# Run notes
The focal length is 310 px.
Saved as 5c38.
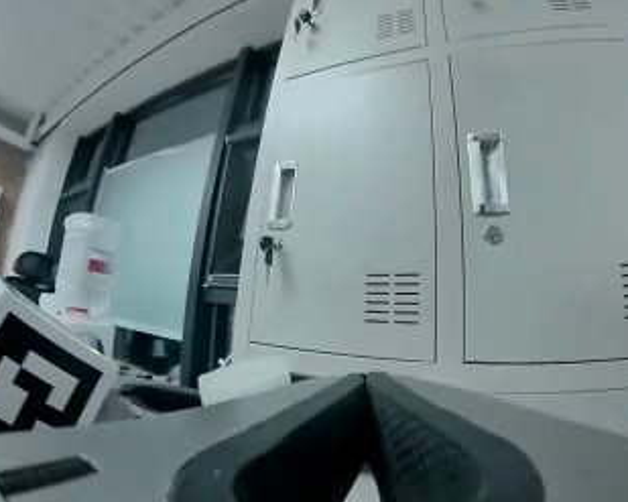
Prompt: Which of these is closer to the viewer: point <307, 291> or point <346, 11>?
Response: Point <307, 291>.

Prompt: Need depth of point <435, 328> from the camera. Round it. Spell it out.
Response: Thirty-two centimetres.

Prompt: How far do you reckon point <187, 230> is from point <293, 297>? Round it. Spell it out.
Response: One hundred fifty-five centimetres.

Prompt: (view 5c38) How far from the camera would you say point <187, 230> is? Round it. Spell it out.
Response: One hundred seventy-nine centimetres.

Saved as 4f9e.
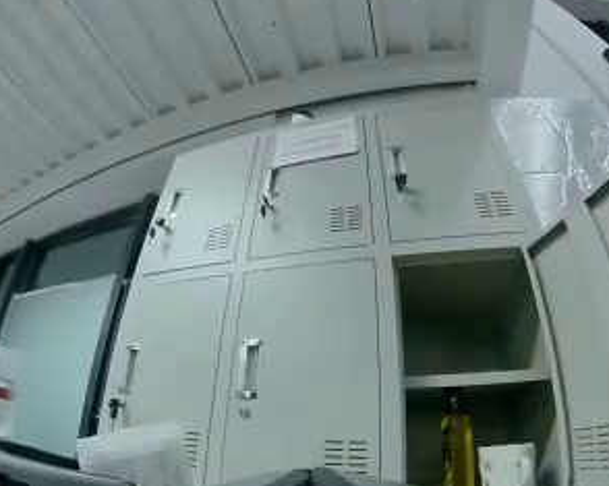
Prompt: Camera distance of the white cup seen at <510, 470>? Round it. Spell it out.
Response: Thirty-five centimetres.

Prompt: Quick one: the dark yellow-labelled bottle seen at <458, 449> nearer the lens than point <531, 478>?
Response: No.

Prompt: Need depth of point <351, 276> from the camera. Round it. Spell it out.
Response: Fifty-six centimetres.

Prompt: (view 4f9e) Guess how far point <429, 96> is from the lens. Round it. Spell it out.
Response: One hundred sixty-one centimetres.

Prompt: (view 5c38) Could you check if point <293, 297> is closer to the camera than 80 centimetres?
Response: Yes.

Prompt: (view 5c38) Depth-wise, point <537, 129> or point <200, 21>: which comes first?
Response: Point <537, 129>.

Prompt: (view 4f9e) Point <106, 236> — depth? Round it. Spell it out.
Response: Two hundred thirty-five centimetres.

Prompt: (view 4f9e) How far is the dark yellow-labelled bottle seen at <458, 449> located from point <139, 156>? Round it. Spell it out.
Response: Two hundred twenty-eight centimetres.

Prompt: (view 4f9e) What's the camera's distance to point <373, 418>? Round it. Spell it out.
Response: Forty-one centimetres.

